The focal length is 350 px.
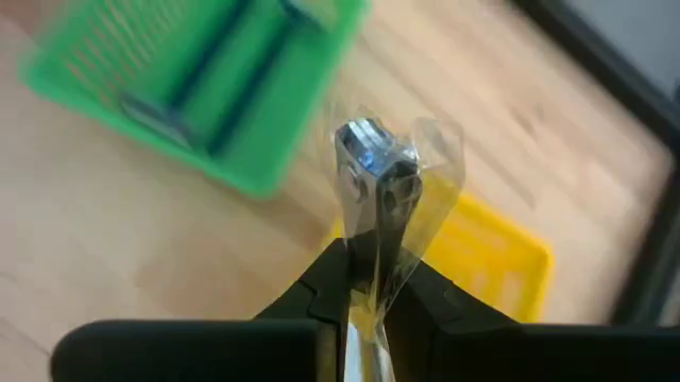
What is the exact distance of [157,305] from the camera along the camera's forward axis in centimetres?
19.0

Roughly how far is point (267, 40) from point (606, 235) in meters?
0.29

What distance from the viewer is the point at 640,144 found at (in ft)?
0.98

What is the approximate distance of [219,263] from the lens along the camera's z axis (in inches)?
7.93

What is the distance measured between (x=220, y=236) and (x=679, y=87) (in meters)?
0.42

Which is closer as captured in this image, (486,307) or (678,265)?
(486,307)

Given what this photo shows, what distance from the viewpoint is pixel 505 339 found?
4.2 cm

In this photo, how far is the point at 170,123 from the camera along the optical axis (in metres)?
0.20

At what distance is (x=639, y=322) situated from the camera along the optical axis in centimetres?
24.3

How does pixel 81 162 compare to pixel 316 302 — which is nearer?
pixel 316 302

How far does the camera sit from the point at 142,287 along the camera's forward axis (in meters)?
0.19

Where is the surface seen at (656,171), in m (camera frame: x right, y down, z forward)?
(0.276, -0.019, 0.296)

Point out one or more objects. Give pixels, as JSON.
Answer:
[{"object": "silvery sachet", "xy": [371, 159]}]

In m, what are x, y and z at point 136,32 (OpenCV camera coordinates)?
(-0.106, -0.085, 0.181)

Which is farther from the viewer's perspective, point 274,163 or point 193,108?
point 193,108

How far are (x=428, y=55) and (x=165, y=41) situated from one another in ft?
0.61

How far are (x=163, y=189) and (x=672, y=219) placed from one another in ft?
1.24

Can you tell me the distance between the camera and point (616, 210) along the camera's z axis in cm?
27.8
